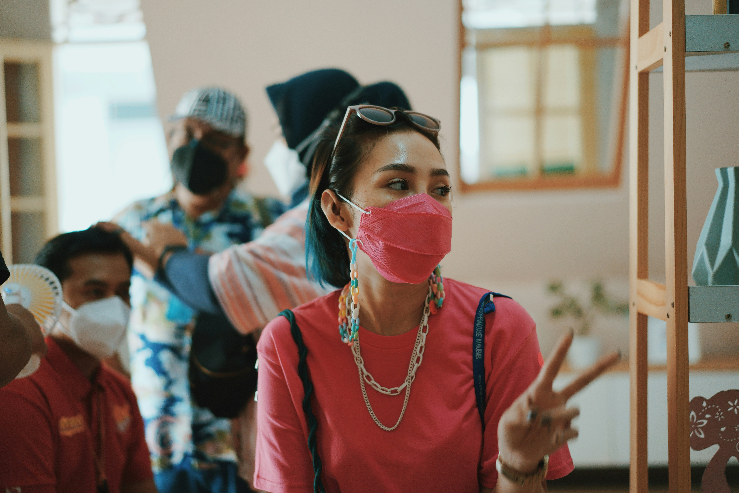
Along its longest axis, how long is the sunglasses on head? Tell me briefly.
Answer:
close to 132 millimeters
Which has the larger depth value, the sunglasses on head or the black bag? Answer in a sentence.
Answer:
The black bag, it's more distant.
Looking at this photo, what's the depth of the pink face mask at (x=406, y=236)? Answer in a sentence.
Answer:
I'd say 916 millimeters.
